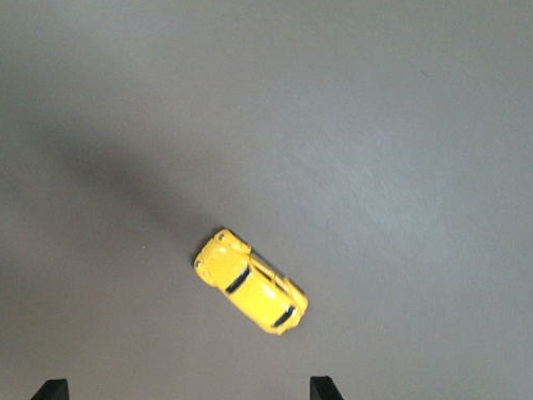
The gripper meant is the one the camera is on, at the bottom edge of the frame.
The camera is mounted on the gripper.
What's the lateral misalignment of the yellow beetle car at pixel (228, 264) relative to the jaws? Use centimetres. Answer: 2.0 centimetres to the right
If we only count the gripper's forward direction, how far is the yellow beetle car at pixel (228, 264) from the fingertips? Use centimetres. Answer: 15.8 centimetres
